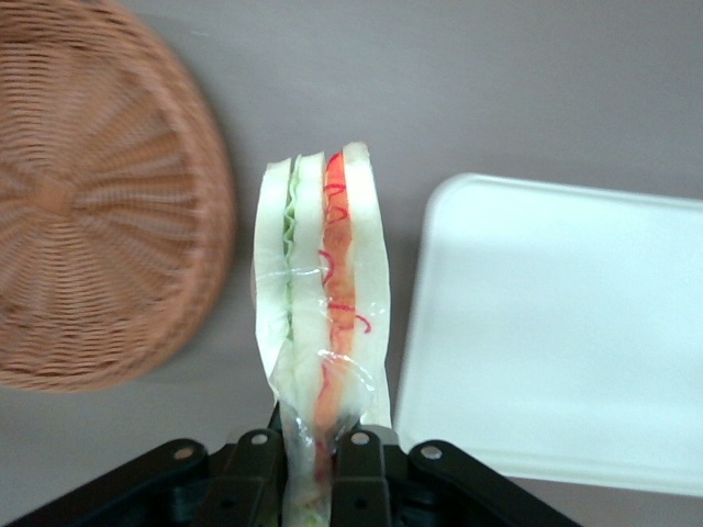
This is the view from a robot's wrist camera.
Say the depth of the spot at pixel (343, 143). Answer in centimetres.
33.0 cm.
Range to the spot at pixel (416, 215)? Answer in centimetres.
34.3 cm.
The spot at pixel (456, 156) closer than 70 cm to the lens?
Yes.
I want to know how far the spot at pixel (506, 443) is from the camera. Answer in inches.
15.5 in.
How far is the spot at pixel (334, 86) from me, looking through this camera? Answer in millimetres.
320 mm.
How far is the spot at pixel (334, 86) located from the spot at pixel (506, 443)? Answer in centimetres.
34.5 cm.
